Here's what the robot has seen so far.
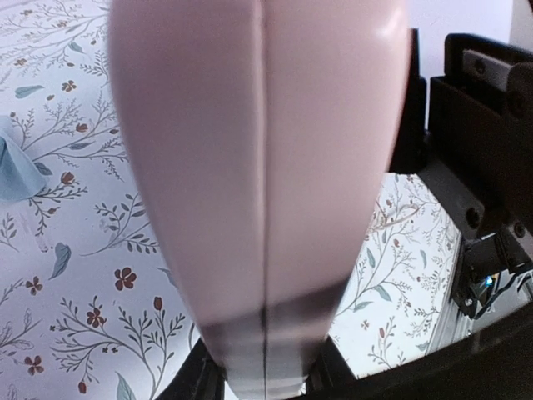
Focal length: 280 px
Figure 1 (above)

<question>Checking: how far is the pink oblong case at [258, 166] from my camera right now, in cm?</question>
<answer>~4.0 centimetres.</answer>
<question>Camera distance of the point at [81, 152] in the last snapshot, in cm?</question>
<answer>~20.4 centimetres.</answer>
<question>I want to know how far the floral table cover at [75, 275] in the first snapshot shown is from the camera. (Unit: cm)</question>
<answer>~16.2 centimetres.</answer>
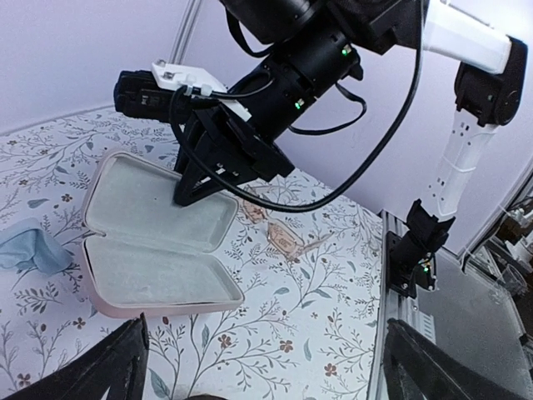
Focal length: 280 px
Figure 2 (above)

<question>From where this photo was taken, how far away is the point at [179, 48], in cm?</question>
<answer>~74.6 centimetres.</answer>
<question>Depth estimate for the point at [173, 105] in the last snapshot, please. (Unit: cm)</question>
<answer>~16.5 centimetres.</answer>
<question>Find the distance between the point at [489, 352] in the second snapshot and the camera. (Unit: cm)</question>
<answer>~39.6 centimetres.</answer>
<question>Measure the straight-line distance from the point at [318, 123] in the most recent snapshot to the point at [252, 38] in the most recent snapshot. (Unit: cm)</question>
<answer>~29.2 centimetres.</answer>
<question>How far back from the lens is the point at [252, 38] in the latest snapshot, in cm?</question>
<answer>~67.9 centimetres.</answer>
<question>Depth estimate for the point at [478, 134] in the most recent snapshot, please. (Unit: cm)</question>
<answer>~32.7 centimetres.</answer>
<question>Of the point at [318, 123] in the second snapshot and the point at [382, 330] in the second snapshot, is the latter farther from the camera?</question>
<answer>Nope.</answer>
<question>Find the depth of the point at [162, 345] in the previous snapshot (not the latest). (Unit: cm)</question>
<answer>~16.8 centimetres.</answer>
